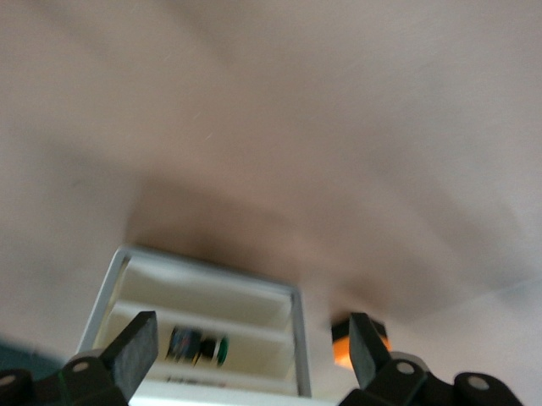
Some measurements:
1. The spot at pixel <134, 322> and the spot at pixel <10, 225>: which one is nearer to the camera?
spot at pixel <134, 322>
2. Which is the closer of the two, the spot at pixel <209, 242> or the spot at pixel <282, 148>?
spot at pixel <282, 148>
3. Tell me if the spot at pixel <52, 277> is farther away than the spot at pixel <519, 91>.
Yes.
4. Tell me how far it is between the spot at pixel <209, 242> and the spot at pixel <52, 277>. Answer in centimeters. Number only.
27.8
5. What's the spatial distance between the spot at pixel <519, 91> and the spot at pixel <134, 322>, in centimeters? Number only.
37.2
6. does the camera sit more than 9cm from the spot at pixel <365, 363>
Yes.
